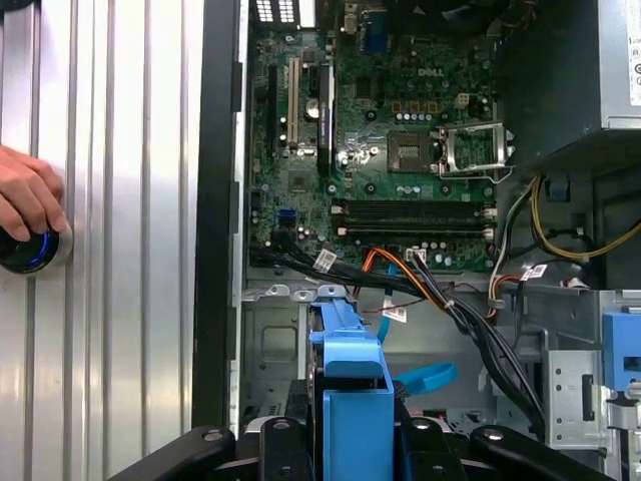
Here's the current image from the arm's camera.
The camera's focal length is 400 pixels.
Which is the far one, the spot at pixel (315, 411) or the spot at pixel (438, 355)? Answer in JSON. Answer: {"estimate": "spot at pixel (438, 355)"}
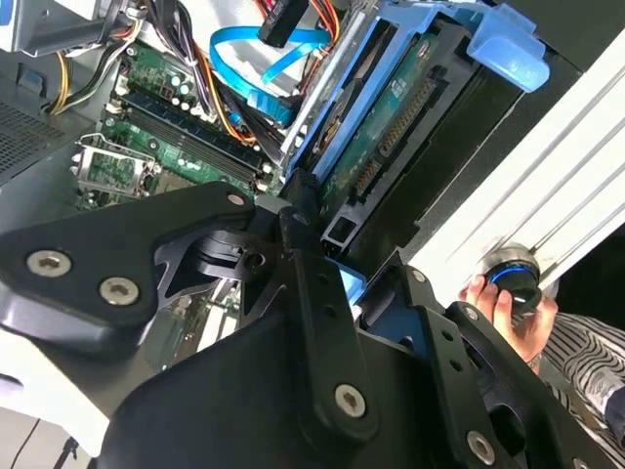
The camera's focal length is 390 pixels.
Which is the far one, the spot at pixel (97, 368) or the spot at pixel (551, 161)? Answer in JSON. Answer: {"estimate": "spot at pixel (551, 161)"}
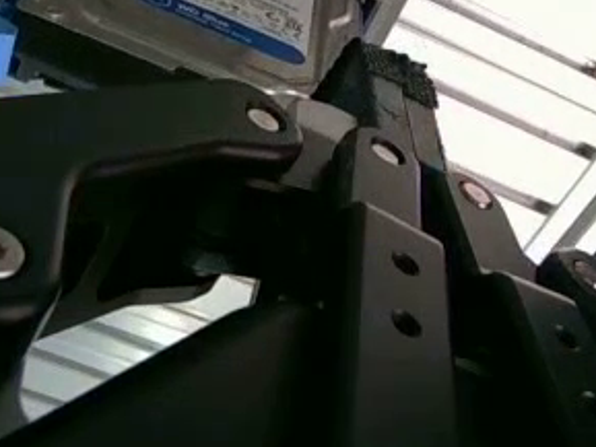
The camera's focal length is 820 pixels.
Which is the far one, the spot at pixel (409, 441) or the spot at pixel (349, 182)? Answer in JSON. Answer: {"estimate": "spot at pixel (349, 182)"}
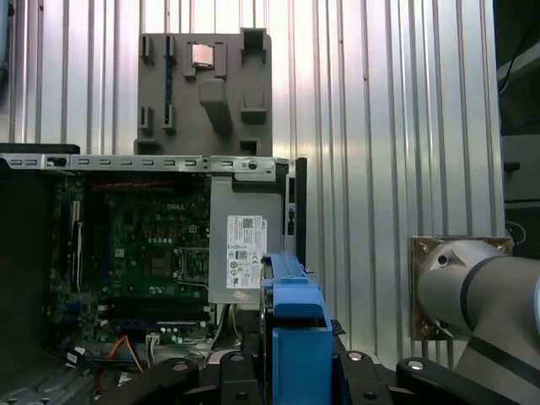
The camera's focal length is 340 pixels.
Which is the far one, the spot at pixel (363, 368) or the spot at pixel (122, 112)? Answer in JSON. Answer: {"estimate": "spot at pixel (122, 112)"}
